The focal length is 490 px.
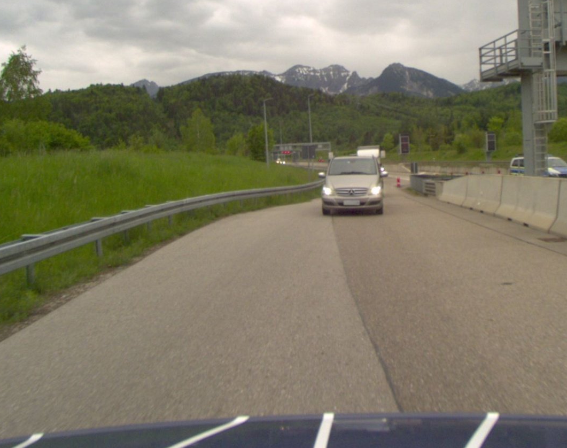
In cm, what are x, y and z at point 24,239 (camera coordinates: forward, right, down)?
(932, -457, 23)

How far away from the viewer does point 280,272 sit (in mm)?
7724

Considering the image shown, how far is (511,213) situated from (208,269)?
8.28 m

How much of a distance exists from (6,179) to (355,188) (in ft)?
31.9

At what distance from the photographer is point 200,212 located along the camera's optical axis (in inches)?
608

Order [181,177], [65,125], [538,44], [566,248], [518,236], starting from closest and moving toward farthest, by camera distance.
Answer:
[566,248] → [518,236] → [538,44] → [181,177] → [65,125]

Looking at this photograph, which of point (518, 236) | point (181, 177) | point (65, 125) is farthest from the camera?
point (65, 125)

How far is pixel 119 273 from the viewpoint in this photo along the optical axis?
8157 mm

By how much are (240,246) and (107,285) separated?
132 inches

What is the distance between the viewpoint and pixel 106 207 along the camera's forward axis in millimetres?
14248

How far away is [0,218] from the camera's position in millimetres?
10559

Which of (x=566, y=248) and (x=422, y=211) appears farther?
(x=422, y=211)

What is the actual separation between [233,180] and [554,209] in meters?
17.2

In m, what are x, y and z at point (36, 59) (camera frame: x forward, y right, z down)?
(46.59, -22.81, -15.51)

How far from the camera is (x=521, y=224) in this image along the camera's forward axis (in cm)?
1131

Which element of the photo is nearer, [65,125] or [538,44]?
[538,44]

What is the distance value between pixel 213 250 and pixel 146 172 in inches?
460

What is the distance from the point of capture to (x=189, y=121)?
7506cm

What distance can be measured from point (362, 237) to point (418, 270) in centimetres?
355

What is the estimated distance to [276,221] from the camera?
48.1 feet

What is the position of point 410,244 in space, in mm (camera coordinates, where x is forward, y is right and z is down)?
(9776, 2613, 397)

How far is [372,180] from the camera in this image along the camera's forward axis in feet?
48.8
